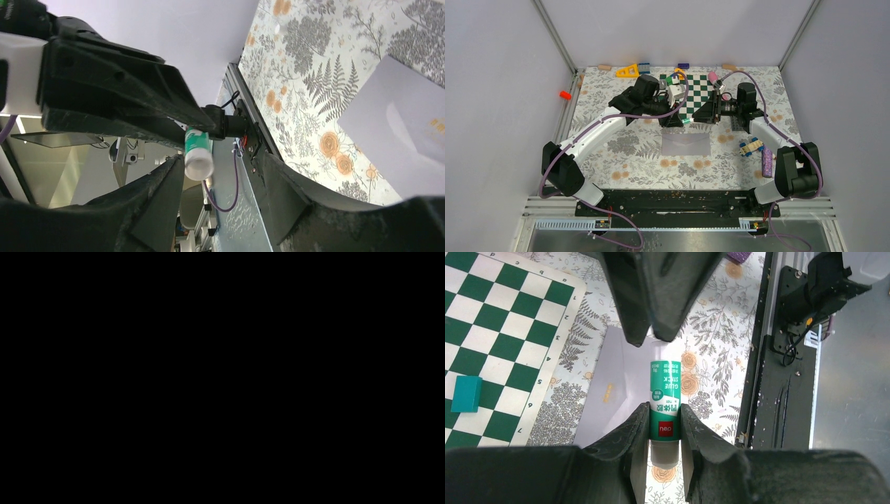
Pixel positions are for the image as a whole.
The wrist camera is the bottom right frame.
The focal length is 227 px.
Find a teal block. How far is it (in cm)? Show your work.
Location: (466, 394)
Endpoints: (464, 412), (469, 375)
Apparent span = sqrt((469 - 464)**2 + (412 - 375)**2) = 37 px
True span ~ 5.0 cm
Depth = focal length * true span / apparent span = 227 * 5.0 / 37 = 30.7 cm
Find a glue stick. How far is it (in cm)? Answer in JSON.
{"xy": [665, 377], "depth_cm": 13.1}
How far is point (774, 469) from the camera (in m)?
0.032
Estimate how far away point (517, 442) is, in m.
0.319
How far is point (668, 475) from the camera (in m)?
0.360
